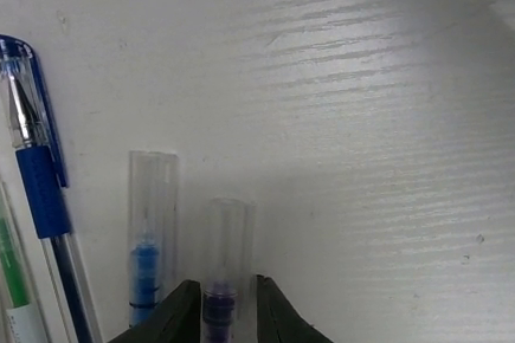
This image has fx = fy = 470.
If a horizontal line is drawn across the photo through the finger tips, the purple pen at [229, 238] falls above it.
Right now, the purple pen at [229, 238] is 1.6 cm from the gripper tips.
